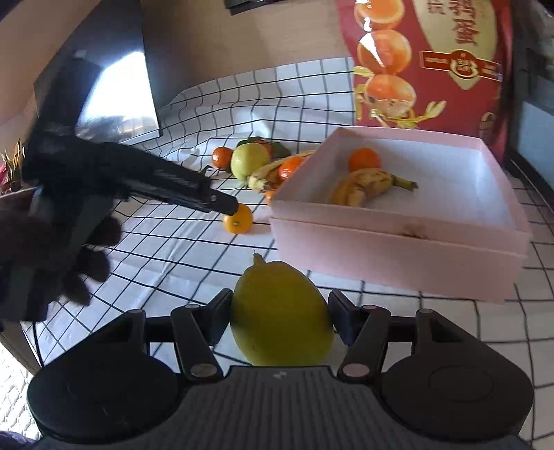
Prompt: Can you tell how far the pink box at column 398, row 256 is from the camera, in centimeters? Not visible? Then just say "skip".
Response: ~16.6cm

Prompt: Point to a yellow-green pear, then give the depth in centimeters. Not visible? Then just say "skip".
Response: column 280, row 315, 10.8cm

